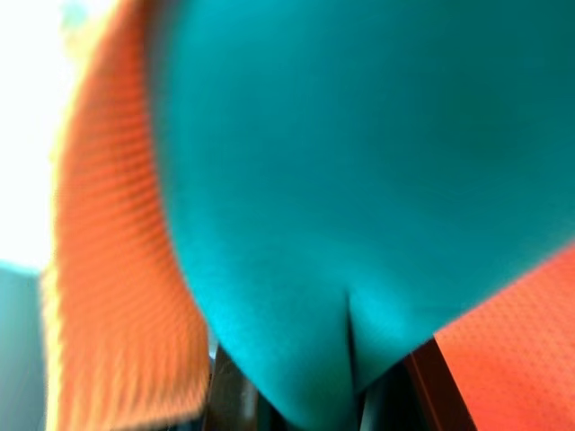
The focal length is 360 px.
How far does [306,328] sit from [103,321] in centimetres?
3.5

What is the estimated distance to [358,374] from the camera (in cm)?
6.3

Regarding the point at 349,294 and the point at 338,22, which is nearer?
the point at 349,294

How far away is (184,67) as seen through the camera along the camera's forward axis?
0.232 ft

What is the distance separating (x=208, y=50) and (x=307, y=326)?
0.056 m

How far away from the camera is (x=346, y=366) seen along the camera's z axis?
0.203 feet

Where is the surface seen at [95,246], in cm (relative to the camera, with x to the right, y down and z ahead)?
(-3.4, 0.6, 6.4)

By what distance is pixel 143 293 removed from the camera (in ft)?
0.218

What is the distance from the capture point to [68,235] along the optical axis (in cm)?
6.1

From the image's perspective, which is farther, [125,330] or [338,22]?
[338,22]

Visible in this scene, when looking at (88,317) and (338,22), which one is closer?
(88,317)

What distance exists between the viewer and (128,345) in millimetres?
62

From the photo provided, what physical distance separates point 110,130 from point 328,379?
6.2 cm

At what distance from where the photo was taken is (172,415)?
0.207ft

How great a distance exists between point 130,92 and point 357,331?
6.4 centimetres

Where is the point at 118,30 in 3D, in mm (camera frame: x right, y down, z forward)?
(-29, -32, 62)

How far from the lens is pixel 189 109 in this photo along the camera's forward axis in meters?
0.077

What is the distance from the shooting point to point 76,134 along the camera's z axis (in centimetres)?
6.2

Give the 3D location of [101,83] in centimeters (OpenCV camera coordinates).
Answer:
(-3.2, -2.3, 6.2)

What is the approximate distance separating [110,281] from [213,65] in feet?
0.150

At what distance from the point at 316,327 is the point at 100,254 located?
0.041 meters
